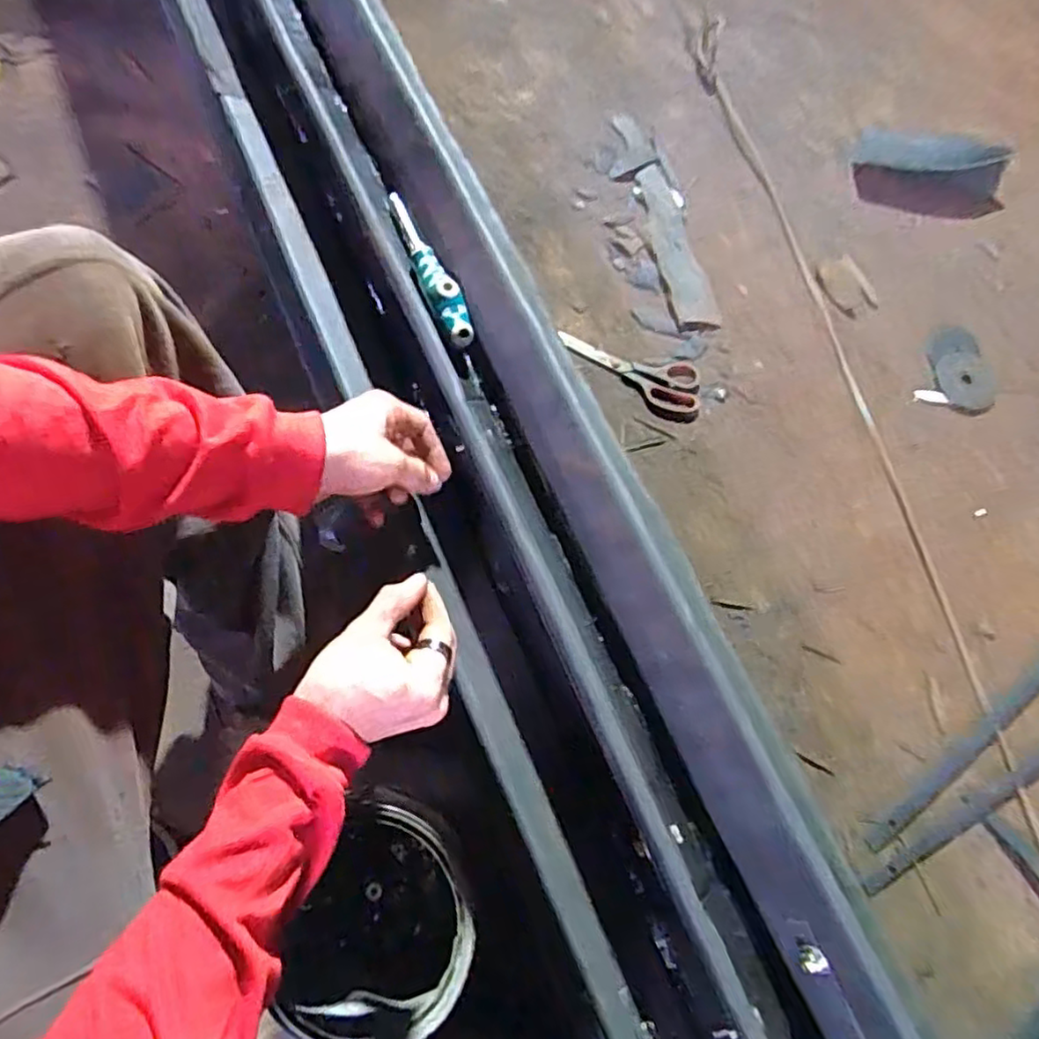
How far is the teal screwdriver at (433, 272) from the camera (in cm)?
57.4
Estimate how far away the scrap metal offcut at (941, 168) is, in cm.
96.0
